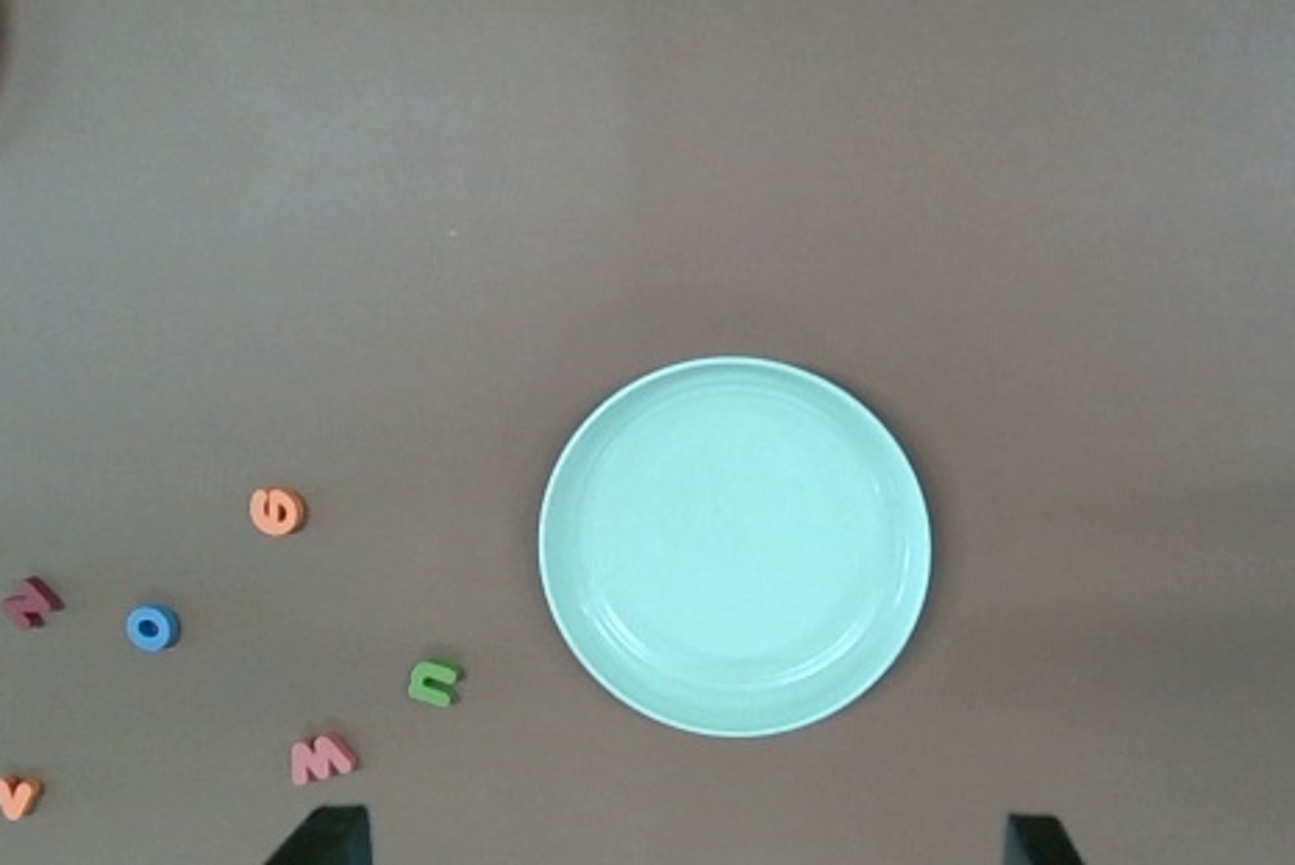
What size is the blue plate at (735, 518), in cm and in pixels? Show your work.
Physical size ~ 19.8 cm
Edge pixels: (540, 547), (929, 547)
Size in pixels = 929 - 540 = 389 px
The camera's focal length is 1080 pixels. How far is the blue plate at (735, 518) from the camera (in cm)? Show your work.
Distance = focal length * physical size / size in pixels = 1080 * 19.8 / 389 = 55.0 cm
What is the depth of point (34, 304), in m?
0.570
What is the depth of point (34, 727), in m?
0.614
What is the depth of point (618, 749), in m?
0.595
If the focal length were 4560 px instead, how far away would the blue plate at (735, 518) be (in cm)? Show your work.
Distance = focal length * physical size / size in pixels = 4560 * 19.8 / 389 = 232.1 cm
